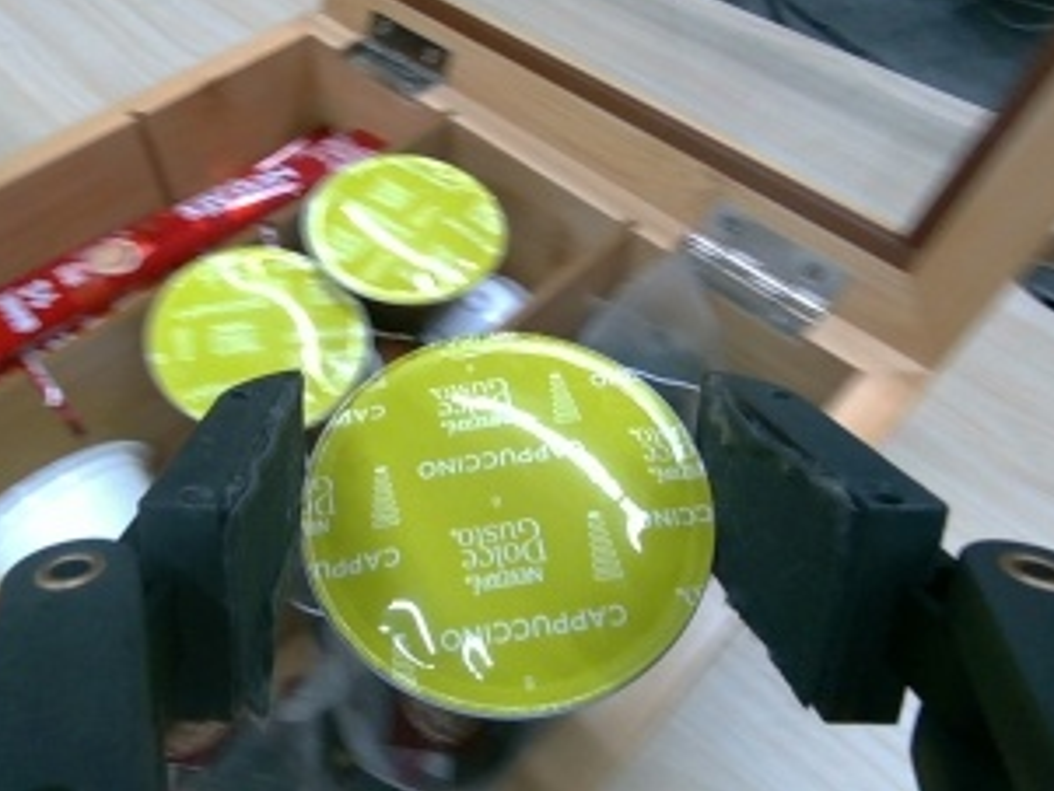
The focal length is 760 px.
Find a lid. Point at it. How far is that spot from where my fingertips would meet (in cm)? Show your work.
Where the fingertips would meet: at (493, 418), depth ≈ 11.2 cm
Lid: at (509, 519), depth ≈ 8.2 cm
Ahead = object depth − fingertip depth = 8.2 − 11.2 = -3.0 cm
Right of the fingertips ≈ -0.1 cm
Down from the fingertips ≈ 0.9 cm
Distance = √(ahead² + right² + down²) = √((-3.0)² + (-0.1)² + 0.9²) = 3.1 cm
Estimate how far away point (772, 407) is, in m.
0.082
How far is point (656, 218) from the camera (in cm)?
20.5
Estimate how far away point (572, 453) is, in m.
0.086
